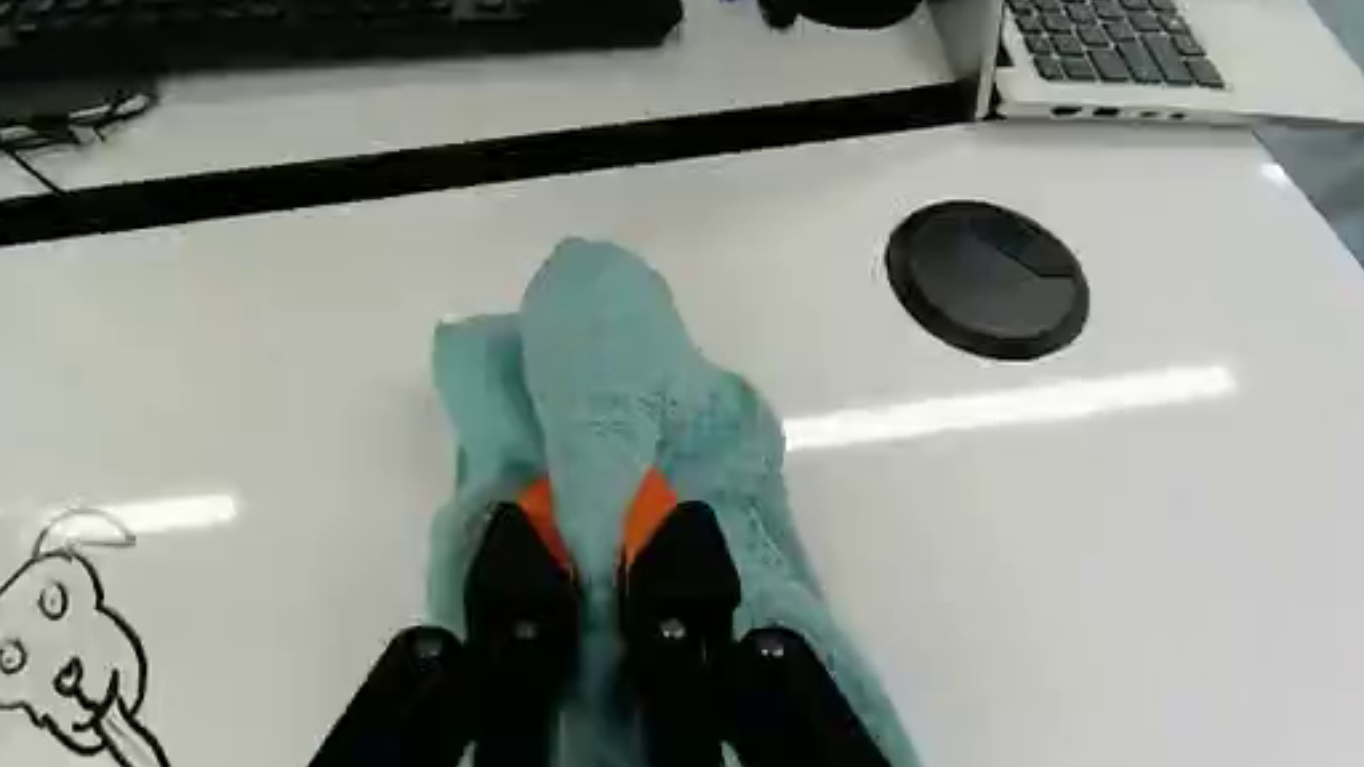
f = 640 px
If this photo were flipped vertically, which side of the round black cap at (989, 278) would the dog drawing appear on, right or left?
A) left
B) right
A
Working leftmost-first in the camera view, which should be grasped before the other, the dog drawing or the round black cap at (989, 278)?
A) the round black cap
B) the dog drawing
B
Which is safer from a crop that removes the top part of the photo, the round black cap at (989, 278) or the dog drawing?
A) the round black cap
B) the dog drawing
B
